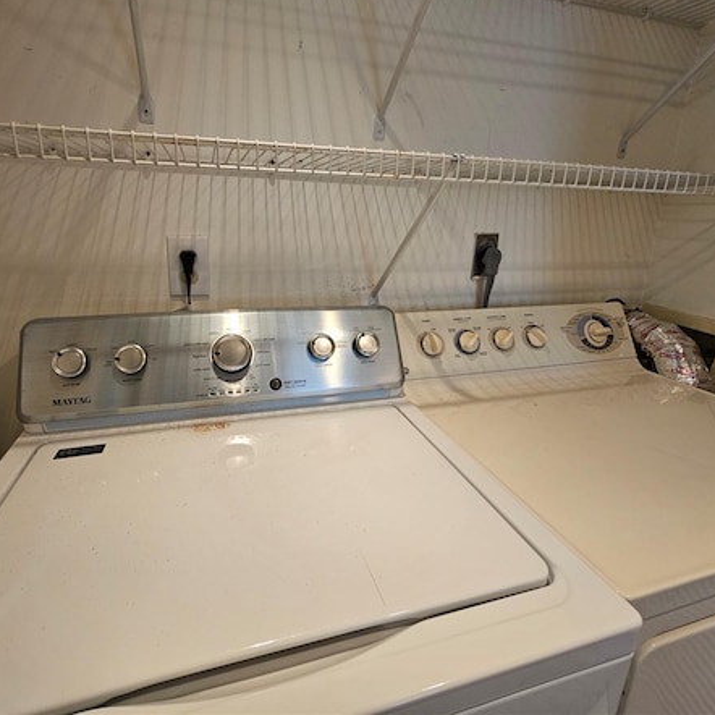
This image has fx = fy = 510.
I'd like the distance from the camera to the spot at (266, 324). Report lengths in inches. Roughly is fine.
34 in.

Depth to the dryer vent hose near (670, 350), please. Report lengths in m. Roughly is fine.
1.12 m.

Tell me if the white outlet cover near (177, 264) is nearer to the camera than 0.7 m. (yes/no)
No.

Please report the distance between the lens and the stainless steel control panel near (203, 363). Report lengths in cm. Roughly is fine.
83 cm.

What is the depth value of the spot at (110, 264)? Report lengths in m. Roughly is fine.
0.95 m.

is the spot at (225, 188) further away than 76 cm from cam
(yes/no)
Yes.

